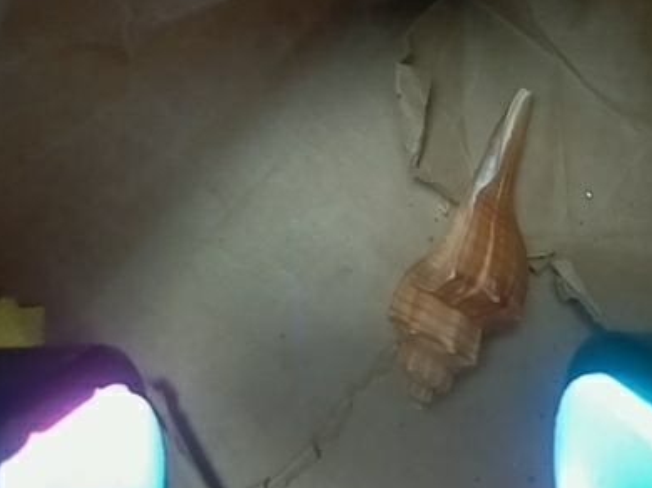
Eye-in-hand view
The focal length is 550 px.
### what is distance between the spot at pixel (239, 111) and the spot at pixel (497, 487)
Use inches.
4.9 inches.

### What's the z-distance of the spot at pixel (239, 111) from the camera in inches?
6.1 inches.

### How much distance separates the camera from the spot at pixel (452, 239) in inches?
5.2 inches.

